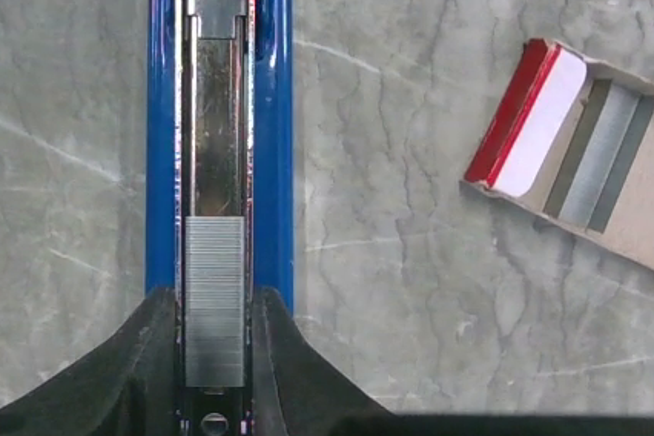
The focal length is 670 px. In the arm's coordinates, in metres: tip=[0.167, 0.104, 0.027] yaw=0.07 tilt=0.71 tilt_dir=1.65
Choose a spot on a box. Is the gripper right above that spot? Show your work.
Box: pixel (651, 175)
Going straight down, the gripper lands at: (215, 306)
Gap right in the image ≈ 0.108 m
Gap up in the image ≈ 0.028 m
Image right, in the arm's axes = (cos(yaw), sin(yaw)) = (cos(0.07), sin(0.07)) = (0.998, 0.070)
Image up, in the arm's axes = (-sin(yaw), cos(yaw)) = (-0.070, 0.998)
Move = gap right × image right + gap up × image up = 0.108 × (0.998, 0.070) + 0.028 × (-0.070, 0.998) = (0.106, 0.036) m
New position = tip + move = (0.167, 0.104) + (0.106, 0.036) = (0.273, 0.140) m
Distance to move = √(0.106² + 0.036²) = 0.112 m
Lined up (within 0.02 m)? 0.112 ≥ 0.02, so no
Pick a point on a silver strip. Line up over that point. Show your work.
Silver strip: pixel (212, 234)
Going straight down, the gripper lands at: (215, 306)
Gap right in the image ≈ 0.000 m
Gap up in the image ≈ 0.018 m
Image right, in the arm's axes = (cos(yaw), sin(yaw)) = (cos(0.07), sin(0.07)) = (0.998, 0.070)
Image up, in the arm's axes = (-sin(yaw), cos(yaw)) = (-0.070, 0.998)
Move = gap right × image right + gap up × image up = 0.000 × (0.998, 0.070) + 0.018 × (-0.070, 0.998) = (-0.001, 0.018) m
New position = tip + move = (0.167, 0.104) + (-0.001, 0.018) = (0.166, 0.122) m
Distance to move = √((-0.001)² + 0.018²) = 0.018 m
Lined up before the move (within 0.02 m)? 0.018 < 0.02, so yes
